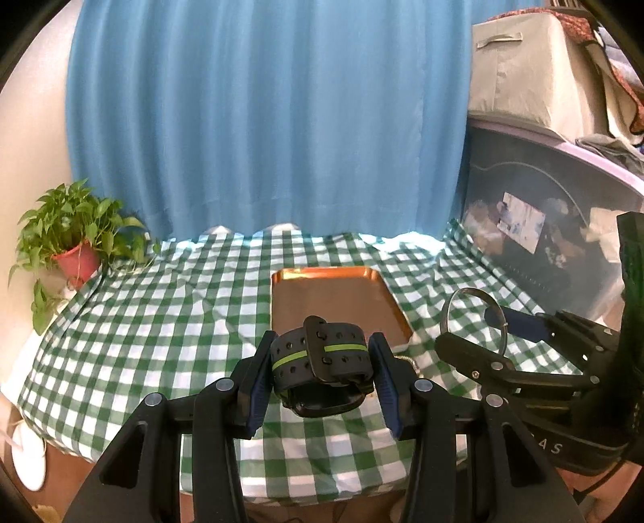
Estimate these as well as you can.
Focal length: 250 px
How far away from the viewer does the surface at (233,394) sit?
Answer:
7.2 cm
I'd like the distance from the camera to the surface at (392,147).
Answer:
57.9 cm
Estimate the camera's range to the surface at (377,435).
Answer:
28.2 cm
